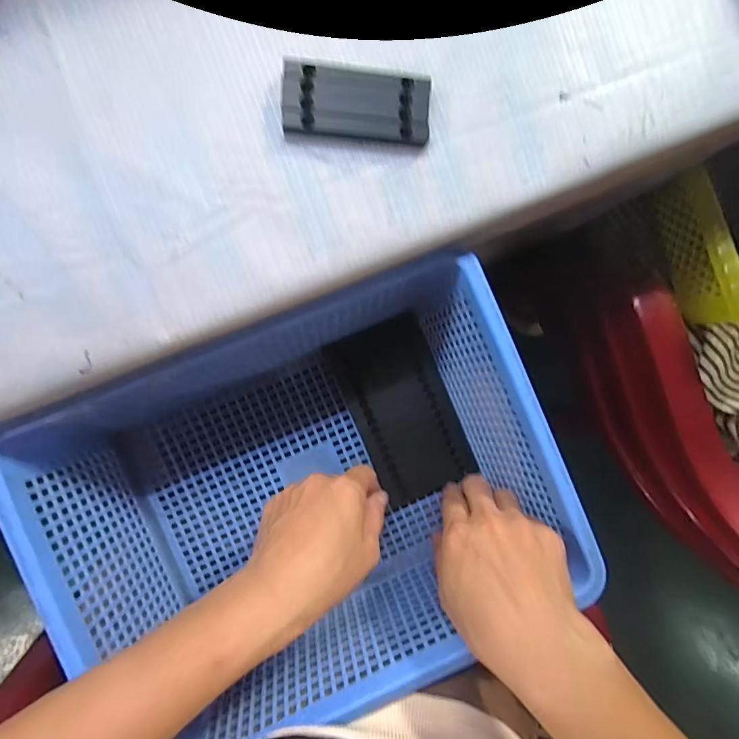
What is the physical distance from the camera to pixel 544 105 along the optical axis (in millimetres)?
248

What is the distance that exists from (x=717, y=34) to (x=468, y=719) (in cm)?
42.8

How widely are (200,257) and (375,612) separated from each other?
265 mm

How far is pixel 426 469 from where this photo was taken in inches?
14.29

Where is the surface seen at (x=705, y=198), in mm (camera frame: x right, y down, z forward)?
(282, -144, 376)

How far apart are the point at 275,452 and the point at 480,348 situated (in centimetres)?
17.8

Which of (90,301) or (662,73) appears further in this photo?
(662,73)

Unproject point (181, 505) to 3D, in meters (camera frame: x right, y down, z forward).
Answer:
(-0.145, 0.105, 0.347)

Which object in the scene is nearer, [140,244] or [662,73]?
[140,244]

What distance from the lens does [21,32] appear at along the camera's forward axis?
0.706 feet

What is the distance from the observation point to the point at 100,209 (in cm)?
22.4

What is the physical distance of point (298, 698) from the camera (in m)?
0.277

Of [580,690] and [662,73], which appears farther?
[662,73]

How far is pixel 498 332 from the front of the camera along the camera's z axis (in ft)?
0.896

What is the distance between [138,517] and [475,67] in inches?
14.41

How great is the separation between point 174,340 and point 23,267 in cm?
7.9

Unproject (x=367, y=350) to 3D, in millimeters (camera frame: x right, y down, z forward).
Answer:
(-1, -15, 355)

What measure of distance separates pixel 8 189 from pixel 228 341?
0.125 m

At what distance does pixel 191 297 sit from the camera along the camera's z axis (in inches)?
9.10

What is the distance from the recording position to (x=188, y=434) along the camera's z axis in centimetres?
34.6

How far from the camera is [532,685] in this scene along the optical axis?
0.220m
